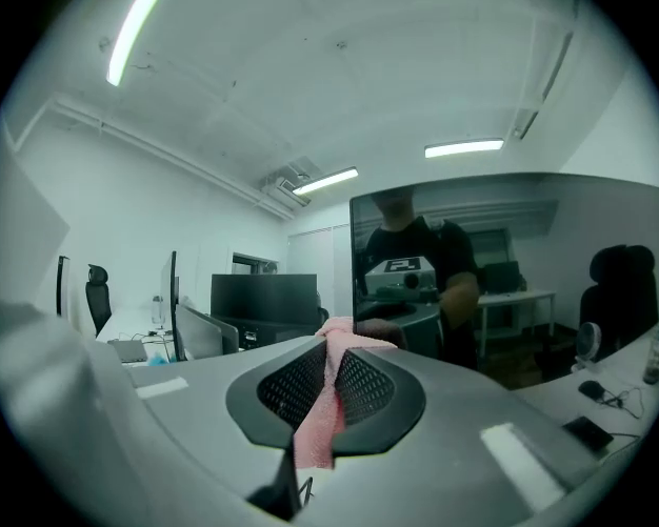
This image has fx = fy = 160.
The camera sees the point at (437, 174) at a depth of 2.20m.
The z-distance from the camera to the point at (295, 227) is 3.55m.
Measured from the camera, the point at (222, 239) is 2.47m away.
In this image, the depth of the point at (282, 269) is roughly 3.53m.
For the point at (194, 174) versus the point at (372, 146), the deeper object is the point at (372, 146).
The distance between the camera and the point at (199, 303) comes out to 2.03m.
